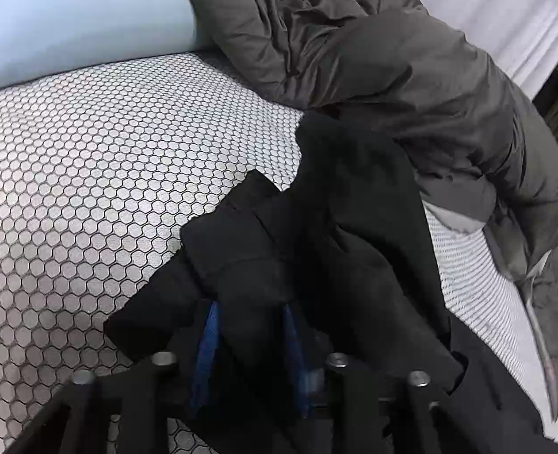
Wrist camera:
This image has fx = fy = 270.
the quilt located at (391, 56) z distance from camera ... 314mm
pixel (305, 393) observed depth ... 69mm
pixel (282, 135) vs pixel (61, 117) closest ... pixel (61, 117)
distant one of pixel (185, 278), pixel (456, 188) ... pixel (456, 188)
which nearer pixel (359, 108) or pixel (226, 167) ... pixel (226, 167)
